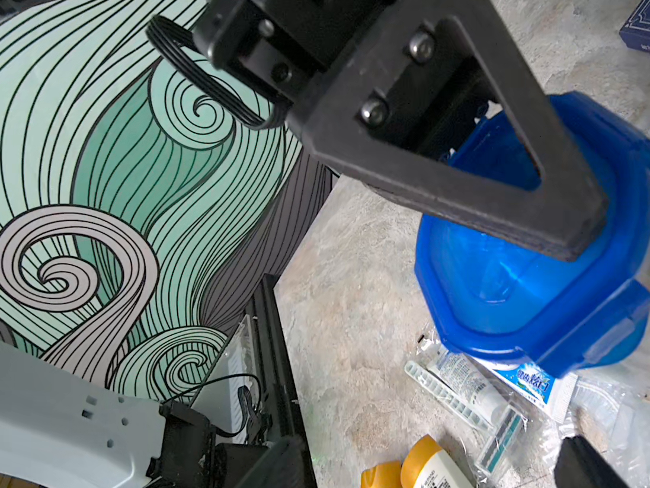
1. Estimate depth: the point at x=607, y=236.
94mm
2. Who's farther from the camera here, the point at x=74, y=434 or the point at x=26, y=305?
The point at x=26, y=305
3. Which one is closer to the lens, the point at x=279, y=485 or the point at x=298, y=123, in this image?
The point at x=279, y=485
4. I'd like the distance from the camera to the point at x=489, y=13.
97mm
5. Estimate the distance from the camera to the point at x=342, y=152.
112mm
